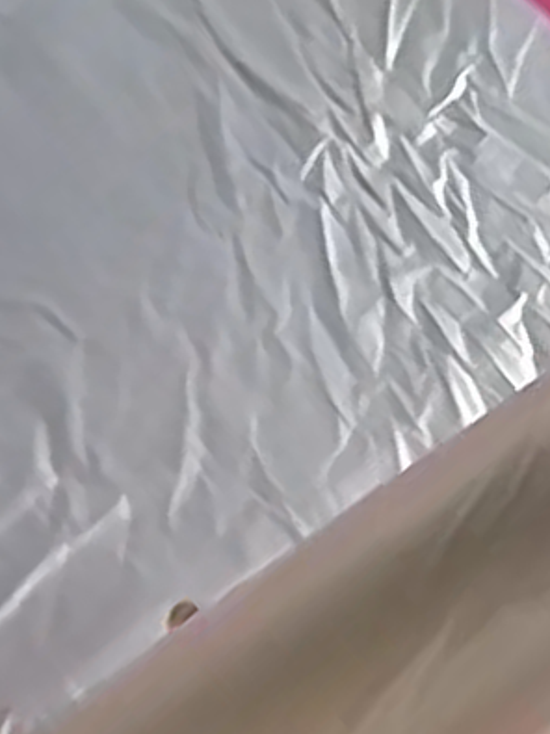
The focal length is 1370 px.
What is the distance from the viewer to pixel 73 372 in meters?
0.427

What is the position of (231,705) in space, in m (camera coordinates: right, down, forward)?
(-0.006, 0.046, 0.192)

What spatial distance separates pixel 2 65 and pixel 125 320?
110 mm

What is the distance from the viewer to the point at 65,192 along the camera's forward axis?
0.456m

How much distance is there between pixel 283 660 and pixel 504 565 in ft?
0.109

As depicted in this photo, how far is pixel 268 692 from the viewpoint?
0.190 meters

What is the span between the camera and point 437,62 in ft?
1.591

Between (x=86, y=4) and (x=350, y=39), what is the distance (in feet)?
0.314

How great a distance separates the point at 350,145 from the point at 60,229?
0.102 metres

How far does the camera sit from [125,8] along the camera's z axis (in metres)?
0.489

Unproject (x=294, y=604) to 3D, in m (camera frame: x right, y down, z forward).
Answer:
(0.003, 0.032, 0.190)

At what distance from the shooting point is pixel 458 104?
0.478m

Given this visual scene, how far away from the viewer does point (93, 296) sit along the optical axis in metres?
0.440

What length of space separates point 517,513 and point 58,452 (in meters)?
0.252

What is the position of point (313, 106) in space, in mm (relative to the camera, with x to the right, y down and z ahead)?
(13, -91, 476)

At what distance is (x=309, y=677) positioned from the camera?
189mm

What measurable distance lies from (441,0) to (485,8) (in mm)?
17

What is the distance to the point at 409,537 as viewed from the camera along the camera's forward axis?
18.4 cm
